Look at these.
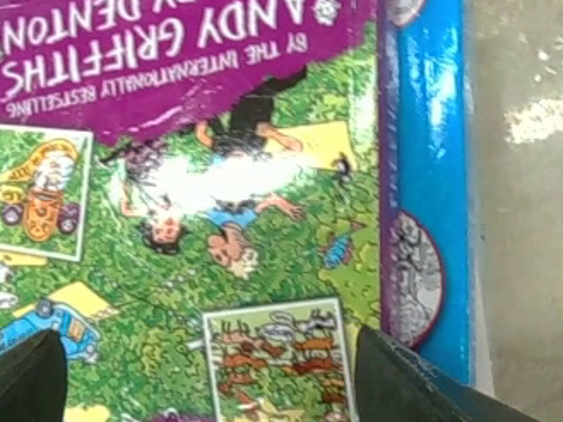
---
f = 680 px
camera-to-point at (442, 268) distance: 18.3 cm.
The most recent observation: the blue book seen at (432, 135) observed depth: 18.5 cm.
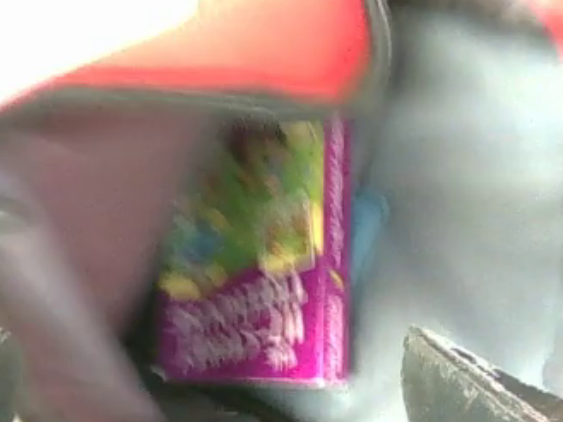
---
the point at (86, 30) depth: 72.8 cm.
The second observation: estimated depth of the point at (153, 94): 18.3 cm.
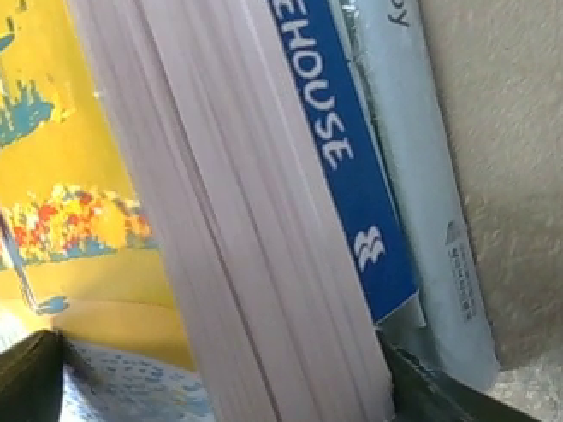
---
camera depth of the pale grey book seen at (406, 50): 13.3 cm.
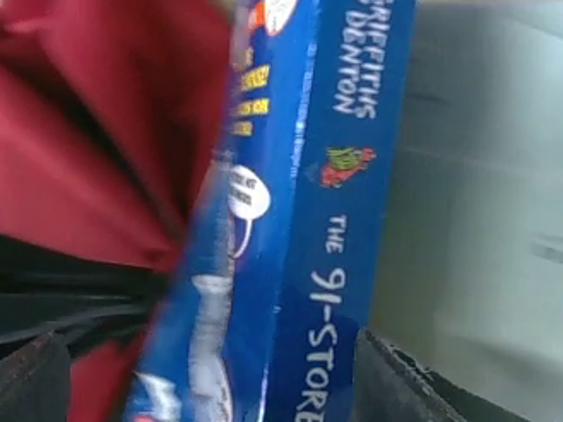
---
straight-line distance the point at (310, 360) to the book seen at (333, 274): 2.0 cm.
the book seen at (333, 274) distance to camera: 14.9 cm.
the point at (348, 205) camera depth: 14.9 cm.
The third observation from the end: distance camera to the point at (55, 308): 19.2 cm.
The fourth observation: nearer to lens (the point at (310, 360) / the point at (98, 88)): The point at (310, 360).
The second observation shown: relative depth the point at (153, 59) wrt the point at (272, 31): -4.0 cm.
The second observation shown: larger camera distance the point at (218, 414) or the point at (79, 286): The point at (218, 414).
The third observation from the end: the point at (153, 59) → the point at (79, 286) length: 7.2 cm.
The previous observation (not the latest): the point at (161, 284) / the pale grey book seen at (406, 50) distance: 7.0 cm.
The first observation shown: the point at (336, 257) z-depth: 17.0 cm.
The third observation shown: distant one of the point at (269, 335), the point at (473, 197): The point at (473, 197).
